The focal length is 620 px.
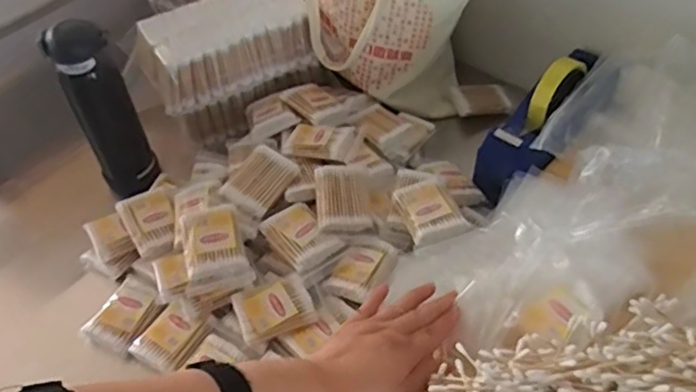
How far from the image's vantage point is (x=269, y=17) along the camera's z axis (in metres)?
0.76

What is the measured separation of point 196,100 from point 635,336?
0.55m

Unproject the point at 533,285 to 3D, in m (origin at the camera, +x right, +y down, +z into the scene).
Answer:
(0.163, 0.079, 0.547)

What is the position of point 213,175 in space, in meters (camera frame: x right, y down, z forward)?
(-0.153, -0.023, 0.707)

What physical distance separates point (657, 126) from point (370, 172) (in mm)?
296

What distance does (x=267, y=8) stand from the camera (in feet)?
2.56

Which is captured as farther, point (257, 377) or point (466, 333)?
point (466, 333)

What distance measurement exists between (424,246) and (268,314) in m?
0.17

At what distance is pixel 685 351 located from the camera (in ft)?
1.41

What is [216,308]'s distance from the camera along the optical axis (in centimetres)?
61.8

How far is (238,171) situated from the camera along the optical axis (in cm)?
68.5

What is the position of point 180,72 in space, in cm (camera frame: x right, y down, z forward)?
(-19.6, -14.4, 72.6)

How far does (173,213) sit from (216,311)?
0.13 metres

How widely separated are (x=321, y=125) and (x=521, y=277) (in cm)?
29.8

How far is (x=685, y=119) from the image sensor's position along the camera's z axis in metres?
0.63

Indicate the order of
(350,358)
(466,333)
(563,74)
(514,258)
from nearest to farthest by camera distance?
1. (350,358)
2. (466,333)
3. (514,258)
4. (563,74)

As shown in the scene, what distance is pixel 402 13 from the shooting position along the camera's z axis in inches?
28.61

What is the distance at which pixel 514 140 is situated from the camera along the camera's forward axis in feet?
2.14

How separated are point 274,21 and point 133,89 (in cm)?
23.0

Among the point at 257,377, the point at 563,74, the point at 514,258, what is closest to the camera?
the point at 257,377

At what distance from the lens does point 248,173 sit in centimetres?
67.8

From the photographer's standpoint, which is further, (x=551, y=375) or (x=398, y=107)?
(x=398, y=107)

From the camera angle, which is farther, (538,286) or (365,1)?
(365,1)
